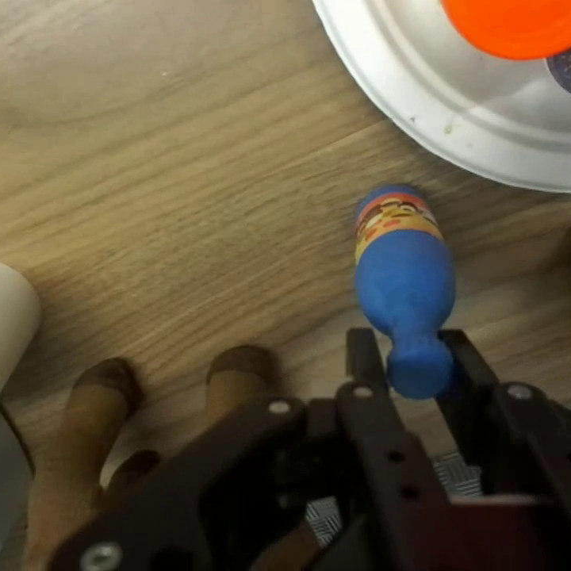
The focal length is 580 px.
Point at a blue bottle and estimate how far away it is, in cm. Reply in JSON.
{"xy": [404, 256], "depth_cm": 17.9}
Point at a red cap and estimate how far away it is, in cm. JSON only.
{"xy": [516, 28], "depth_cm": 15.9}
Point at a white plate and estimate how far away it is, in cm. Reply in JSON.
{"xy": [480, 105], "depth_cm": 20.9}
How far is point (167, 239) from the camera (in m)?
0.252
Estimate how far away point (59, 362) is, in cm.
28.5
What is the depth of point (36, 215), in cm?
25.0
